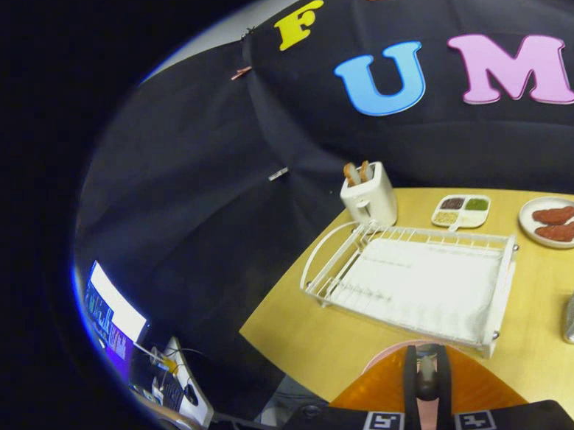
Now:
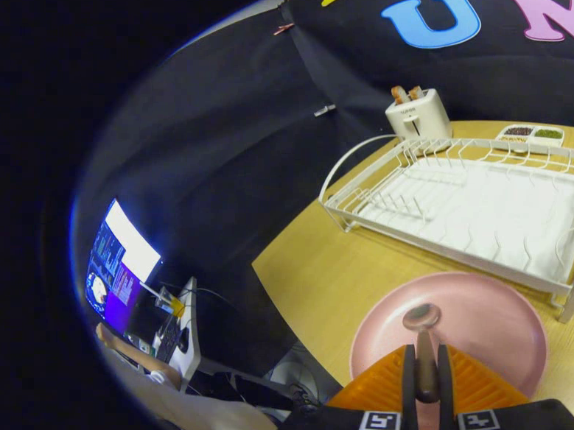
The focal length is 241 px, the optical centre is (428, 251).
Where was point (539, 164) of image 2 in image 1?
[466, 246]
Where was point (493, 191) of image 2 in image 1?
[432, 270]
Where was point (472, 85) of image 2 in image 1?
[414, 153]
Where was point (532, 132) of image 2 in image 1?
[463, 203]
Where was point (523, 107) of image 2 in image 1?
[458, 173]
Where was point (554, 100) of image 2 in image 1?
[484, 166]
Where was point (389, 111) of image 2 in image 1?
[344, 195]
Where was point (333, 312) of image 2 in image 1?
[330, 371]
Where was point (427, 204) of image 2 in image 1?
[384, 284]
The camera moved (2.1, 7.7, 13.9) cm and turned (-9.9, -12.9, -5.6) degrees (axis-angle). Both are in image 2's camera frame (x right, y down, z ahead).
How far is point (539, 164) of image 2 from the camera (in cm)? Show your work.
Match in image 1: (466, 246)
Lens distortion: too large to triangulate
Depth by eye ≈ 38.8 cm
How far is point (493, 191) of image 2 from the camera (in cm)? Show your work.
Match in image 1: (432, 270)
Lens distortion: too large to triangulate
Depth by eye ≈ 37.2 cm
